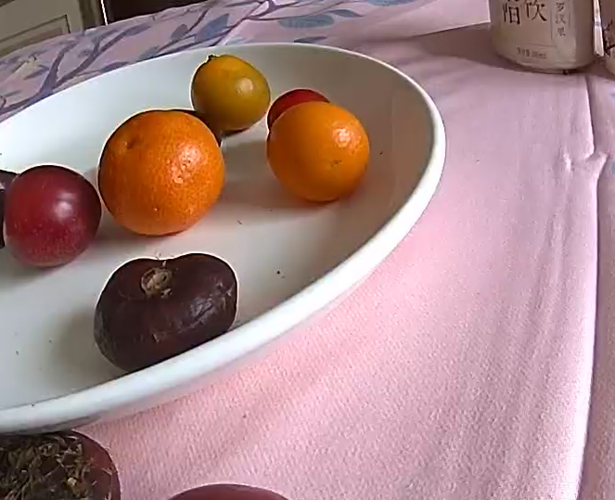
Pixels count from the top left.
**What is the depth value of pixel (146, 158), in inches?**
Close to 7.5 inches.

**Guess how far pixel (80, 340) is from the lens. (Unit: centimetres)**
I'd say 17.3 centimetres.

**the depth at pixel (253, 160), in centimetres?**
24.8 centimetres.

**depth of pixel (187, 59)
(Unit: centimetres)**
Estimated at 31.2 centimetres.

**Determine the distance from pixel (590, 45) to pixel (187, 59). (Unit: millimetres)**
I get 234 millimetres.

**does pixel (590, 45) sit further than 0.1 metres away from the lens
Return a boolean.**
true

